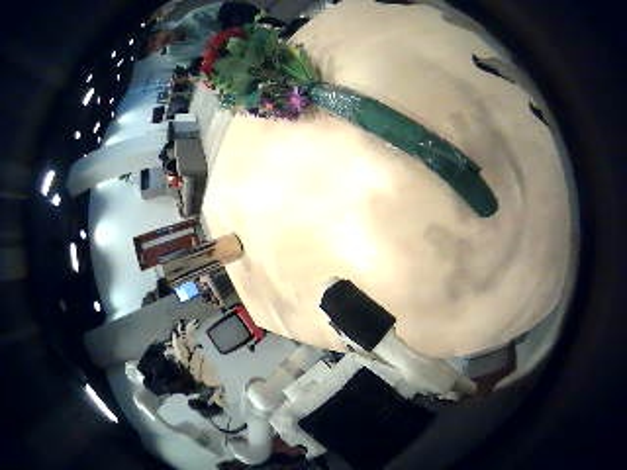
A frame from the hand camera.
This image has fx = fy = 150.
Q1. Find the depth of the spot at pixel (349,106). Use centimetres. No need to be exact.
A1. 13

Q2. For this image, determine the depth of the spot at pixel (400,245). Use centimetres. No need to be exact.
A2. 19

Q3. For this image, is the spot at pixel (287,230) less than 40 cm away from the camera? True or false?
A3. True

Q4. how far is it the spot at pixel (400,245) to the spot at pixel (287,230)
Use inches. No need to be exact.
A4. 9

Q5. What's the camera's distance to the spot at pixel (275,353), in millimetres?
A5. 1772

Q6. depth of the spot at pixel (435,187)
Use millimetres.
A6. 144

